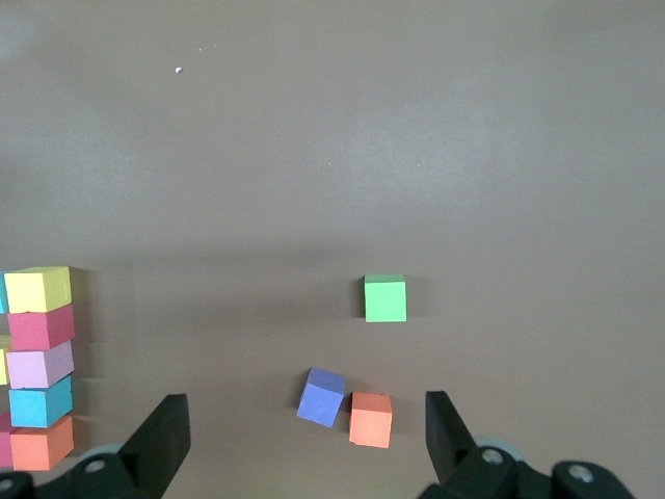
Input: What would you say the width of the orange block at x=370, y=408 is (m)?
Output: 0.063 m.
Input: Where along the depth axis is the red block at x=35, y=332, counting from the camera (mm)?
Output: 608 mm.
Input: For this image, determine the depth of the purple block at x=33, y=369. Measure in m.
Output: 0.618 m.
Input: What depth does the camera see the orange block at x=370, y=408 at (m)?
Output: 0.629 m.
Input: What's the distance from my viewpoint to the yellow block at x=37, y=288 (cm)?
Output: 59.7 cm.
